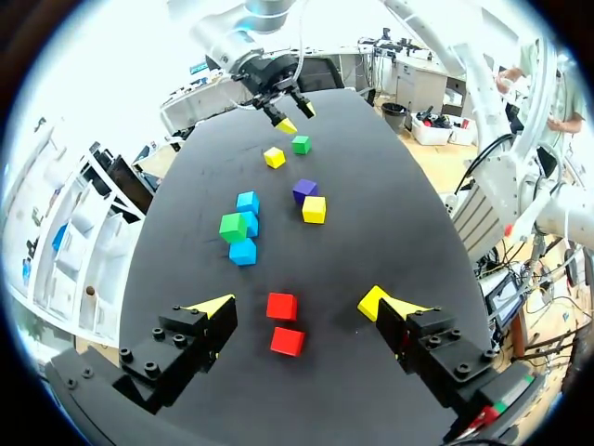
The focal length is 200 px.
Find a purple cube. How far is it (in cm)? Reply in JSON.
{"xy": [306, 188], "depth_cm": 31.2}
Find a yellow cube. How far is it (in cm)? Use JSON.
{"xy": [314, 204], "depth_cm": 29.2}
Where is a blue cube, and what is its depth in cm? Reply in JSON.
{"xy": [242, 251], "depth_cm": 26.6}
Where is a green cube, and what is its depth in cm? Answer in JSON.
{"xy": [234, 225], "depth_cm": 25.5}
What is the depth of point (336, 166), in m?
0.38
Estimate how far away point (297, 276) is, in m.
0.27
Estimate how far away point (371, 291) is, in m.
0.21
